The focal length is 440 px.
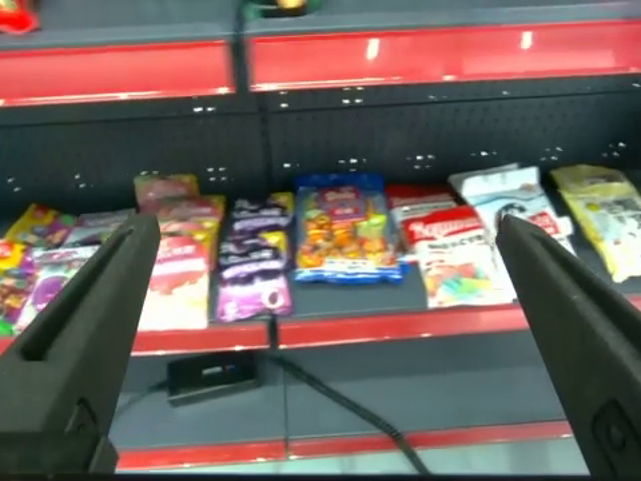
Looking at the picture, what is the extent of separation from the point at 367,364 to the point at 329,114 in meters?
0.572

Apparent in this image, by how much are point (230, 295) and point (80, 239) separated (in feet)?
0.962

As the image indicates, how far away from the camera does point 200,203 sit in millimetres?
772

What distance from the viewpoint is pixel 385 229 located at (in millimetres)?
717

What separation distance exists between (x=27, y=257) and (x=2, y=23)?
0.466m

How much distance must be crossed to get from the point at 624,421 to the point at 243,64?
336 millimetres

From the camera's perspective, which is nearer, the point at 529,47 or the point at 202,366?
the point at 529,47

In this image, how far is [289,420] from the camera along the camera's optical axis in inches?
35.81

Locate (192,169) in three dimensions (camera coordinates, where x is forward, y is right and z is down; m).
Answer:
(0.770, -0.227, -0.125)

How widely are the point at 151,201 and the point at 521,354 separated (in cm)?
87.7

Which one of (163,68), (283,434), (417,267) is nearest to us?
(163,68)

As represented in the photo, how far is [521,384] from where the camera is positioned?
3.262 feet

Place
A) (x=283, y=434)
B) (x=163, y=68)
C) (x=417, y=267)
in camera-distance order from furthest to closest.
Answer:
(x=283, y=434)
(x=417, y=267)
(x=163, y=68)

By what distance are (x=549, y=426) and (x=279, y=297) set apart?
2.315ft

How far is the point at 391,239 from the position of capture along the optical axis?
2.310ft

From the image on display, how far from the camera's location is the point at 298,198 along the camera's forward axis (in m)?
0.752

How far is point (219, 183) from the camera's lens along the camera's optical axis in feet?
2.615

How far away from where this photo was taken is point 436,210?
755mm

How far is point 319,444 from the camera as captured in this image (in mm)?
897

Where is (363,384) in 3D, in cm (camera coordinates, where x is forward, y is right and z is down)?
(97.6, 9.4, 32.0)

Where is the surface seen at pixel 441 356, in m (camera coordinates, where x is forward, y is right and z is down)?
(1.027, 0.277, 0.268)

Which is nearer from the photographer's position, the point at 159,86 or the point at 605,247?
the point at 159,86

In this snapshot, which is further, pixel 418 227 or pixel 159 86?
pixel 418 227
